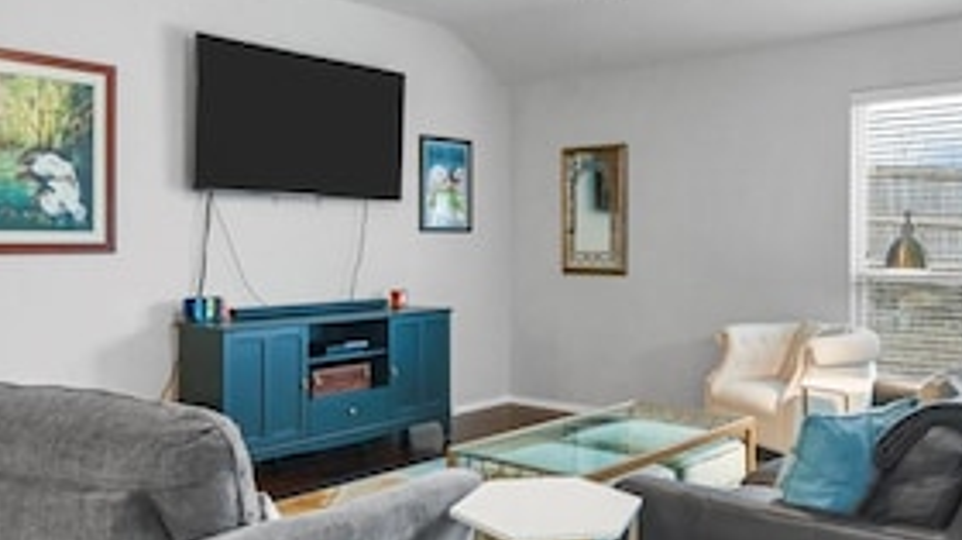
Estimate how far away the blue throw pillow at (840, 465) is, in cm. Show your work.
Edge pixels: (899, 399), (834, 515)
Actual size ≈ 30.3 cm
Apparent size = √((899 − 834)² + (515 − 399)²) = 133 px
Focal length ≈ 920 px
Distance = focal length × actual size / apparent size = 920 × 30.3 / 133 = 209.6 cm
